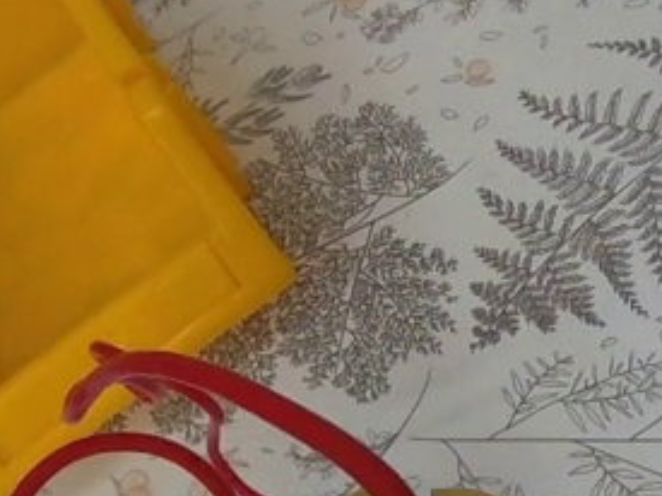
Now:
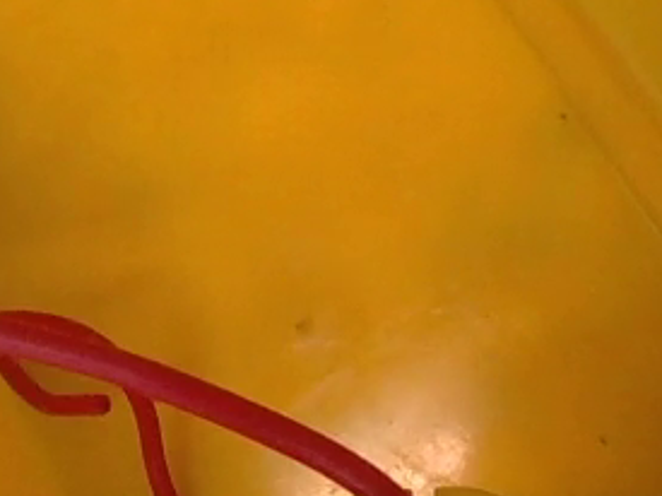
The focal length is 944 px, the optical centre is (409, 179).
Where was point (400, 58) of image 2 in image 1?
[81, 139]
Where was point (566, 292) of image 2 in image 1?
[125, 204]
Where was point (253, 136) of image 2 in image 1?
[28, 170]
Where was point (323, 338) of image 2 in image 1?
[43, 234]
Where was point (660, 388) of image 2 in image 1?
[150, 229]
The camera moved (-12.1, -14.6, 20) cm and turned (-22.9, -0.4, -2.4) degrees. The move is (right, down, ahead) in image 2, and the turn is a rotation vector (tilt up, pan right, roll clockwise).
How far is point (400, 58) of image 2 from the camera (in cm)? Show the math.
Match in image 1: (81, 139)
Lens distortion: small
With the camera's turn undone = (81, 139) rotated by (22.9, 0.4, 2.4) degrees = (64, -283)
Disparity in y = -283 - 58 = -341 px
Pixels from centre = -283 - 179 = -462 px
Depth = (focal length * move down - pixels from centre * move ahead) / disparity = (944 * (-14.6) - (-462) * 20) / (-341) = (-13782.4 - (-9240)) / (-341) = -4542.4 / (-341) = 13.3 cm
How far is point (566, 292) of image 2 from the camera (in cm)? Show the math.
Match in image 1: (125, 204)
Lens distortion: small
With the camera's turn undone = (125, 204) rotated by (22.9, 0.4, 2.4) degrees = (118, -203)
Disparity in y = -203 - 292 = -495 px
Pixels from centre = -203 - 179 = -382 px
Depth = (focal length * move down - pixels from centre * move ahead) / disparity = (944 * (-14.6) - (-382) * 20) / (-495) = (-13782.4 - (-7640)) / (-495) = -6142.4 / (-495) = 12.4 cm
